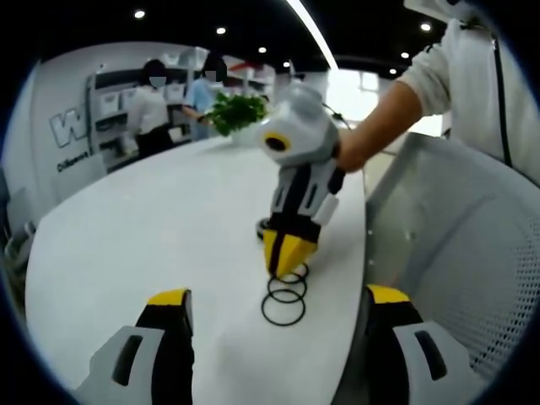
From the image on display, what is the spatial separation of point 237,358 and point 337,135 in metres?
0.24

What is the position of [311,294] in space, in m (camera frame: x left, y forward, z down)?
(-0.041, 0.178, 0.096)

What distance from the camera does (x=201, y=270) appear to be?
0.673ft

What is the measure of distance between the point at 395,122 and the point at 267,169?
406mm

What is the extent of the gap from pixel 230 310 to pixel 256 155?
63.7 cm

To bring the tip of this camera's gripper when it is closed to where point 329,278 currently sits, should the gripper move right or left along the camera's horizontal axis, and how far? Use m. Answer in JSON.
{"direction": "right", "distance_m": 0.062}

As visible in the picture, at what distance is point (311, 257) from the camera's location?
228 mm

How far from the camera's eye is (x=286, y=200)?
0.675ft

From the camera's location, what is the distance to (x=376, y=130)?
20.4 cm

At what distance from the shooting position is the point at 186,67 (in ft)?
5.61

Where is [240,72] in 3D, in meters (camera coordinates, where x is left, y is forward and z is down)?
(0.701, 2.873, -2.721)

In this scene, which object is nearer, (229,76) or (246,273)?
(246,273)

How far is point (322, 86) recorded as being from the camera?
4.11m

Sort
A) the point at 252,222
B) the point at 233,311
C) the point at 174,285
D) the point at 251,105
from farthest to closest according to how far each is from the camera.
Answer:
the point at 251,105, the point at 252,222, the point at 174,285, the point at 233,311

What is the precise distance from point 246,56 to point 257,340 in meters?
4.88

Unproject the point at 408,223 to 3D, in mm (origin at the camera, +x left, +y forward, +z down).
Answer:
(-206, 220, 25)

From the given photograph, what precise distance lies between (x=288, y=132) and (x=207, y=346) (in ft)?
0.71

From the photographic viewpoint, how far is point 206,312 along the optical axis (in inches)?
6.04

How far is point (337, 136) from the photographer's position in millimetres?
179

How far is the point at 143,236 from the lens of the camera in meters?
0.26

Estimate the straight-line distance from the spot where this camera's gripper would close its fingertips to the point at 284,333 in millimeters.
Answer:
65

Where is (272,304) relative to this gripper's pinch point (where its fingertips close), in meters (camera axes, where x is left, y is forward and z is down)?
(0.005, 0.052, 0.043)

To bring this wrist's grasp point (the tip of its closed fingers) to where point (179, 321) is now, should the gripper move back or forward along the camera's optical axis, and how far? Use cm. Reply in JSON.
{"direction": "back", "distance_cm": 5.1}

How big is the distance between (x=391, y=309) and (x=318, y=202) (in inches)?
4.71

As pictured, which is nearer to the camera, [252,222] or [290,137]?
[290,137]

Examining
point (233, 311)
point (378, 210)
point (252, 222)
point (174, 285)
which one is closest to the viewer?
point (233, 311)

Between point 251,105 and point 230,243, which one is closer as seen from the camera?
point 230,243
